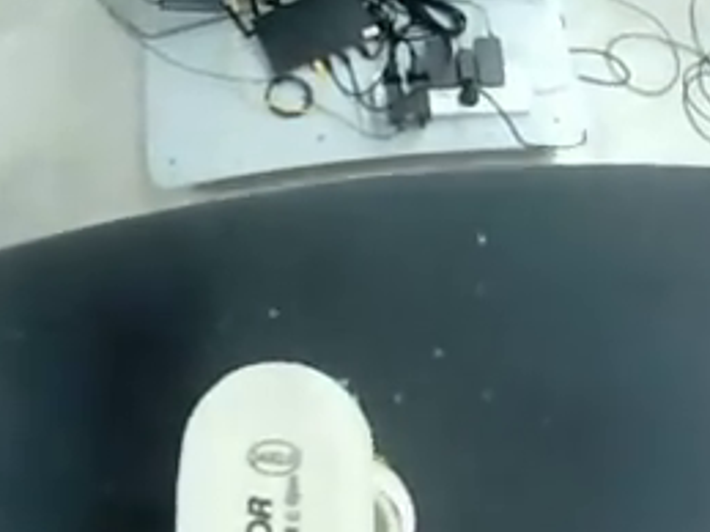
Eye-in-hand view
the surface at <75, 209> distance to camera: 1.119 metres
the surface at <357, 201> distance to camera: 0.327 metres
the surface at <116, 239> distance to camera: 0.340 metres
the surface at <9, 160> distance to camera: 1.156 metres
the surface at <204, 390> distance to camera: 0.325 metres
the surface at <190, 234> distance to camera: 0.335 metres
